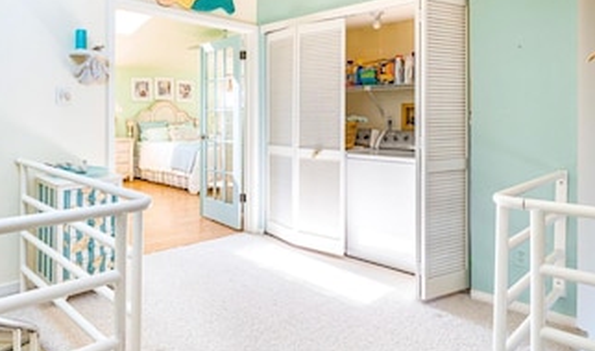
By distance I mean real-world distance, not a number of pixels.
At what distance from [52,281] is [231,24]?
277 centimetres

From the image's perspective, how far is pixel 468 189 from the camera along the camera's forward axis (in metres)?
3.53

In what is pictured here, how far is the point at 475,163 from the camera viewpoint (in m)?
3.48

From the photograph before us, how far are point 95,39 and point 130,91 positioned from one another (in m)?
5.14

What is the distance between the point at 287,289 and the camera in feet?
10.7

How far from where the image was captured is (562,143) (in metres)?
3.14

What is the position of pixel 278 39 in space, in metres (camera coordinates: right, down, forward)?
(-0.22, -1.28, 4.34)

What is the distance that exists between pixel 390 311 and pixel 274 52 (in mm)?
2545

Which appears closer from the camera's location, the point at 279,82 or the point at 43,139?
the point at 43,139

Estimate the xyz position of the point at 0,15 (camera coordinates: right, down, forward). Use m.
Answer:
(-1.87, -1.02, 2.56)

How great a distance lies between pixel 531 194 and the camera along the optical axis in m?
3.29

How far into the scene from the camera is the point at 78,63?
117 inches

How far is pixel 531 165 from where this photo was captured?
3.27 metres

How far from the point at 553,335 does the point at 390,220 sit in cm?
202

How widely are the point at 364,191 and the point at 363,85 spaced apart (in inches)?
42.0

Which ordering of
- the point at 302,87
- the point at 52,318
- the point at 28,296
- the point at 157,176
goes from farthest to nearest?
1. the point at 157,176
2. the point at 302,87
3. the point at 52,318
4. the point at 28,296

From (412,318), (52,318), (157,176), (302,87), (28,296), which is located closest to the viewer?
(28,296)

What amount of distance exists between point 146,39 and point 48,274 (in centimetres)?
531

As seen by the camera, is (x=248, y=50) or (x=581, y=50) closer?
(x=581, y=50)

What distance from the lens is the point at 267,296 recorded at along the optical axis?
3.11m

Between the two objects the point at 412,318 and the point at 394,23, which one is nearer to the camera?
the point at 412,318

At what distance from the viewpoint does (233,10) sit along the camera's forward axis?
4.20 metres

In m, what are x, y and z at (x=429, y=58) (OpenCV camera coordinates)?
(0.79, -0.76, 3.18)
